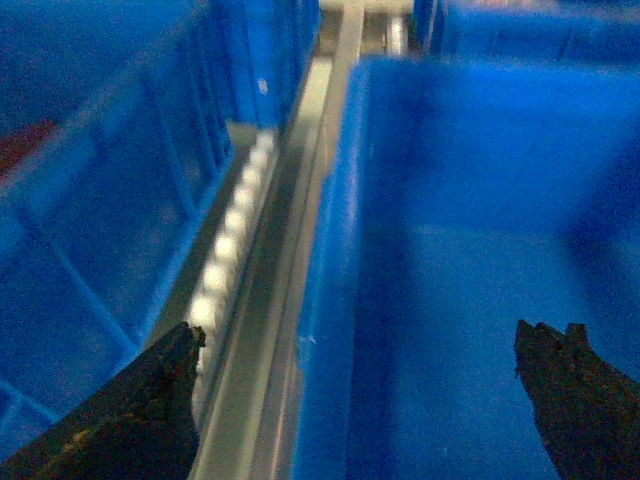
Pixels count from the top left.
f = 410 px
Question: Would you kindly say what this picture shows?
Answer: It shows a close, slightly blurry view of blue bins on a metal rack with rollers, with dark gripper fingers at the lower edges.

Question: How far away does pixel [303, 413] sit from the point where this was shot? Tell me briefly.
Answer: Somewhere near 12.1 centimetres.

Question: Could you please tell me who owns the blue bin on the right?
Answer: I can't tell from the photo.

Question: Which is nearer to us in this shot, pixel [596, 416] or the roller rail near [231, 251]? Tell me briefly.
Answer: Pixel [596, 416] is nearer.

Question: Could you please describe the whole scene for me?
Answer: Several blue open-topped bins stand side by side, and the large one on the right looks empty. A metal rail with a row of pale rollers runs between the bins toward the back. Two dark gripper fingers reach in from the lower left and lower right.

